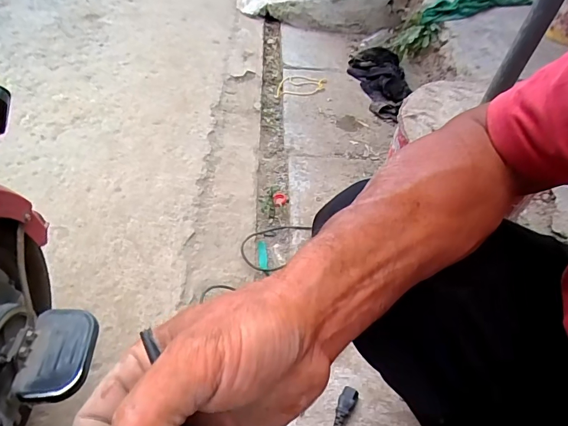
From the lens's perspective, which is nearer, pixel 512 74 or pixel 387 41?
pixel 512 74

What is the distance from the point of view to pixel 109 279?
2.630 feet

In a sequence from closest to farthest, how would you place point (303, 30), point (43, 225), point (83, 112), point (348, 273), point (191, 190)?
point (348, 273)
point (43, 225)
point (191, 190)
point (83, 112)
point (303, 30)

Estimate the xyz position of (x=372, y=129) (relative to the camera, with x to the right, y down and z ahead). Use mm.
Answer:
(297, -281, 1327)

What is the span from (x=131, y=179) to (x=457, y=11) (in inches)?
57.42

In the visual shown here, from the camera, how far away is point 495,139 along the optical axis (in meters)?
0.290

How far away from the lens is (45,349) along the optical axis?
1.492 feet

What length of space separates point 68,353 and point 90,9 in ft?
5.929

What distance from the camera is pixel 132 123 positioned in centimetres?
119.3

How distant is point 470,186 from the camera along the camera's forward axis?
0.912 feet

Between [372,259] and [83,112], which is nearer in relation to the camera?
[372,259]

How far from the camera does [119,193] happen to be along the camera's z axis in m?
0.977

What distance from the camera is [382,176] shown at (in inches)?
11.41

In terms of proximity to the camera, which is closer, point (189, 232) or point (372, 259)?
point (372, 259)

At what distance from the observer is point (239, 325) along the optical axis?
167 mm

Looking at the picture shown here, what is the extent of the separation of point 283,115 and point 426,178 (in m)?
1.099

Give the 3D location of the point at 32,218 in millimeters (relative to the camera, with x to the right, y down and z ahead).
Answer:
(-334, 7, 524)

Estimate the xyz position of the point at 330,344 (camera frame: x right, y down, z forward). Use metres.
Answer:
(0.024, 0.068, 0.205)

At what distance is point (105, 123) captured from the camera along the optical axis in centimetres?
116.5

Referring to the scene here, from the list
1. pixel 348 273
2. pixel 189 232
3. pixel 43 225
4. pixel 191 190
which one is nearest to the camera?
pixel 348 273

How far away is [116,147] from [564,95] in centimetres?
108.0

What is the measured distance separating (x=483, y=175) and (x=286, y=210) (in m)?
0.744

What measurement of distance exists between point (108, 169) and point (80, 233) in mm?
232
